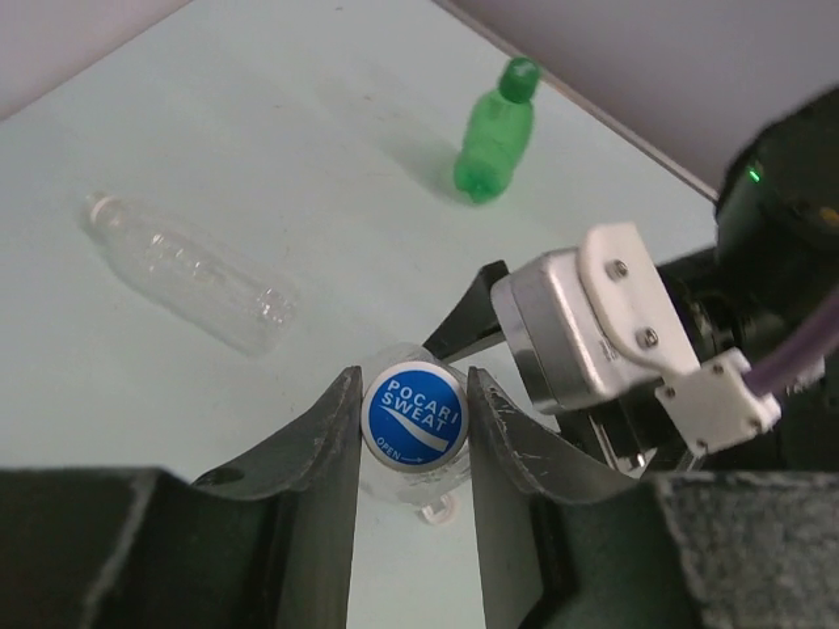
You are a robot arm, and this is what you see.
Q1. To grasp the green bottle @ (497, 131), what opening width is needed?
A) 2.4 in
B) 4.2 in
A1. A

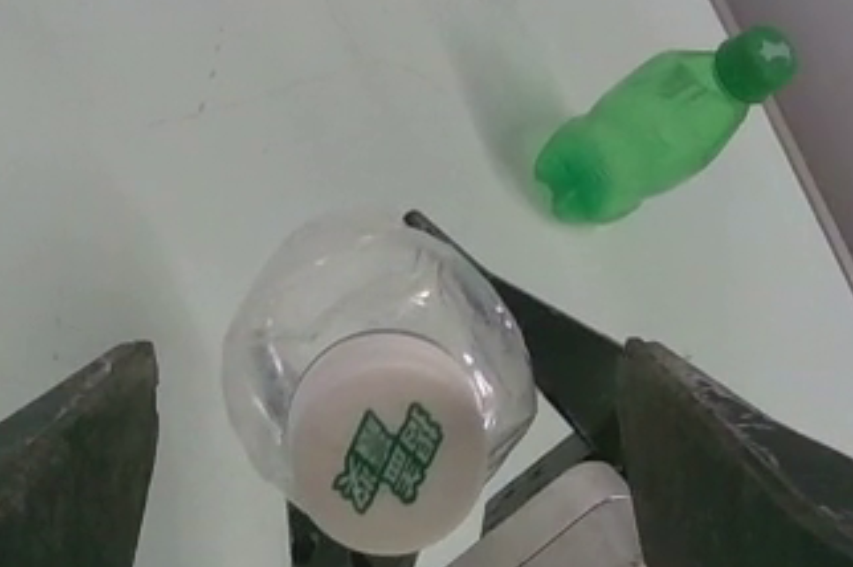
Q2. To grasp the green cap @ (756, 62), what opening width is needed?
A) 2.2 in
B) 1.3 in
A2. B

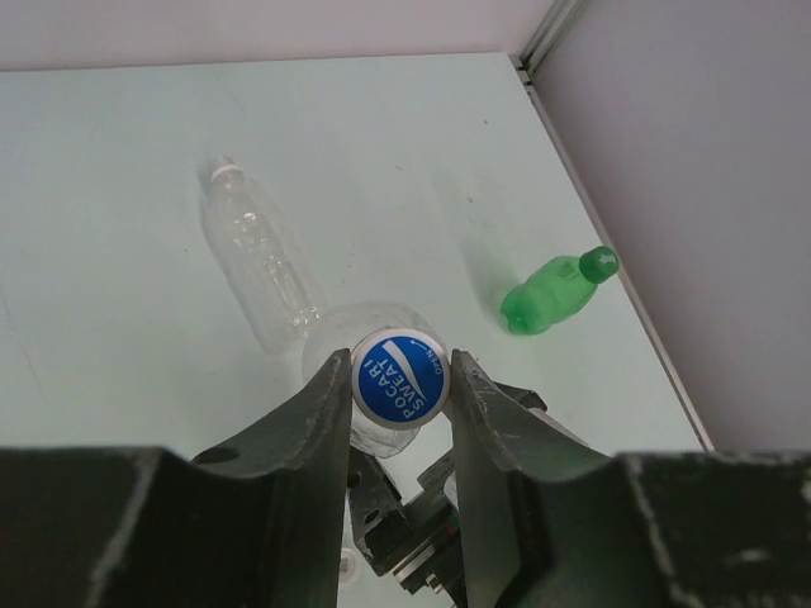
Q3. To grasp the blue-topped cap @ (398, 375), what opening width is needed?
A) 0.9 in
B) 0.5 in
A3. A

